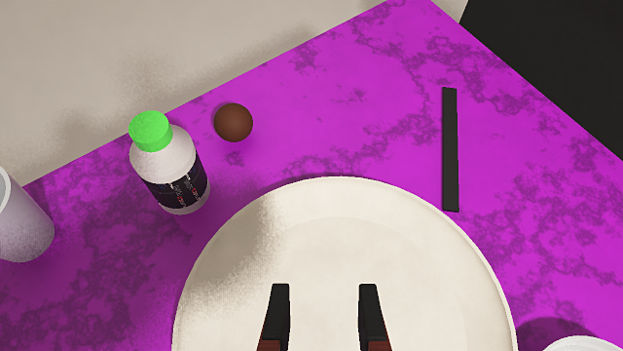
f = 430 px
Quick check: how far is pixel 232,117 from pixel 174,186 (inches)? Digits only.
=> 4
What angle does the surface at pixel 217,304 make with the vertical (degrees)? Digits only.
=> 71
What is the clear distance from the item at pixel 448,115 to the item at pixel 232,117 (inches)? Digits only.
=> 8
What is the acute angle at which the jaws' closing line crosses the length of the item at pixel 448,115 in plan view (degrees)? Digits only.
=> 83
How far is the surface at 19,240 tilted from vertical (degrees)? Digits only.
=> 6
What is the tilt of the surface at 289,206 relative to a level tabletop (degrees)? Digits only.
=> 26
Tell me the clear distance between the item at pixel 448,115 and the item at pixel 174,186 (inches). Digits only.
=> 9
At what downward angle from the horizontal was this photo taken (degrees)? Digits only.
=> 62
